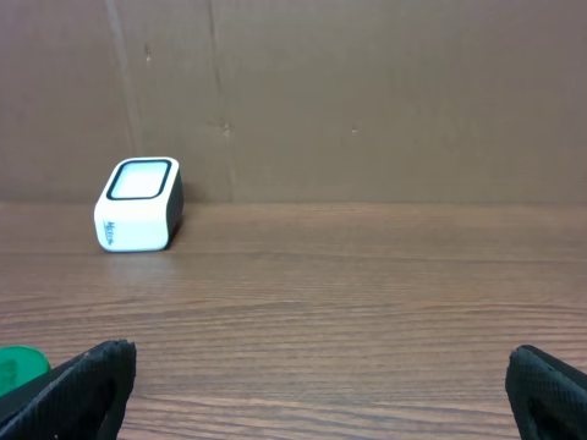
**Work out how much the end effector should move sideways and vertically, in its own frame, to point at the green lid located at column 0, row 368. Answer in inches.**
In the gripper's frame, pointing the fingers straight at the green lid located at column 0, row 368 calls for a shift of 7.2in to the left and 4.0in down.

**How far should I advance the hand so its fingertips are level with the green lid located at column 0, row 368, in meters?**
0.097m along the approach axis.

